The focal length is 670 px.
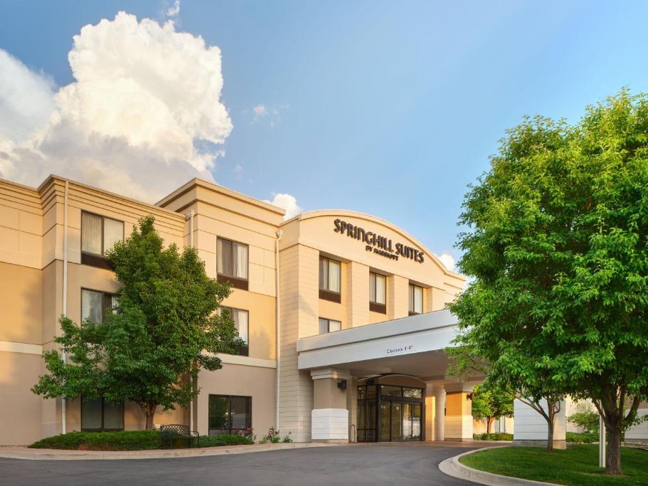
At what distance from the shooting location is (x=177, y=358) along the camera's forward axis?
23861 mm

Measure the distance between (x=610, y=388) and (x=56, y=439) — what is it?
664 inches

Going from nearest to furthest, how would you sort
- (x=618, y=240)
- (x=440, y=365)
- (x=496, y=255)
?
(x=618, y=240) → (x=496, y=255) → (x=440, y=365)

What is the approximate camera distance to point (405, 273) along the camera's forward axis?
37736mm

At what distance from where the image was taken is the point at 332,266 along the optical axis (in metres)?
34.5

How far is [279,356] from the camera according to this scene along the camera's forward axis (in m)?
31.9

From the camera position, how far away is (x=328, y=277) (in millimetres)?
34219

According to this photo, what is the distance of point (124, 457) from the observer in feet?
63.5

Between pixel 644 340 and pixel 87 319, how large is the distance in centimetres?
1845

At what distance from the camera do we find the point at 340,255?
112 feet

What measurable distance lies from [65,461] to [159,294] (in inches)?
296

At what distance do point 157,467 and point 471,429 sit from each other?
24.8 m

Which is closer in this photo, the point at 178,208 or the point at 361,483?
the point at 361,483

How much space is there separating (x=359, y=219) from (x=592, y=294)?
2295 centimetres

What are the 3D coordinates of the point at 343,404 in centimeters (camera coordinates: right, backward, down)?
(91, -3030, 735)

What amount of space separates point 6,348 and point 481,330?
17.6 m

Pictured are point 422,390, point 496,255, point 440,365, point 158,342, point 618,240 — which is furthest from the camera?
point 422,390

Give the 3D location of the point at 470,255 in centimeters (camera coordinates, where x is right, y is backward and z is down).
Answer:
(390, -1765, 34)

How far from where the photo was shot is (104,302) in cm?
2641

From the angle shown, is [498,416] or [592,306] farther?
[498,416]

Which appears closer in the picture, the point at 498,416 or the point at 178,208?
the point at 178,208

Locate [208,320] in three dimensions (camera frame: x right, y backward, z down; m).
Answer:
(-4.52, -26.07, 3.02)

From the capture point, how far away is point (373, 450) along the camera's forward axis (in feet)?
74.5
